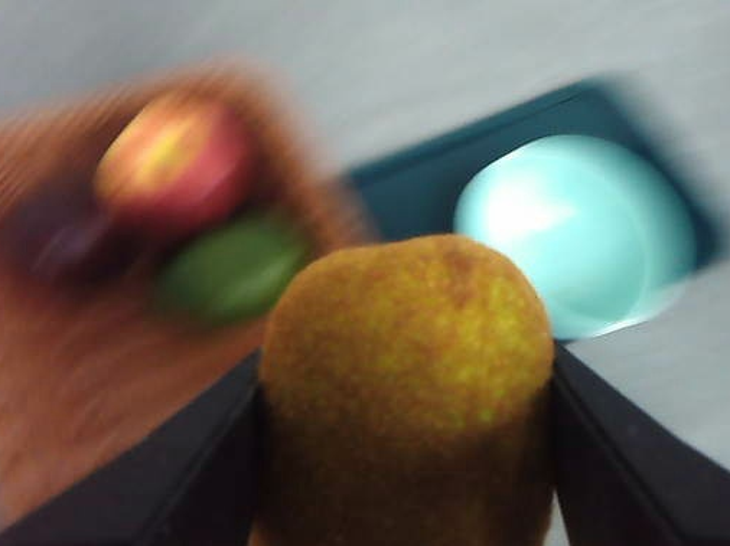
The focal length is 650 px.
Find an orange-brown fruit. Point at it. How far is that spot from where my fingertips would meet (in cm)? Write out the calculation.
Where the fingertips would meet: at (413, 363), depth ≈ 12.3 cm
Orange-brown fruit: at (407, 357), depth ≈ 9.4 cm
Ahead = object depth − fingertip depth = 9.4 − 12.3 = -2.9 cm
Right of the fingertips ≈ -0.1 cm
Down from the fingertips ≈ -0.8 cm
Distance = √(ahead² + right² + down²) = √((-2.9)² + (-0.1)² + (-0.8)²) = 3.0 cm
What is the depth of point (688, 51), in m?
0.554
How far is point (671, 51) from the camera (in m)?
0.551
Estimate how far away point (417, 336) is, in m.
0.096
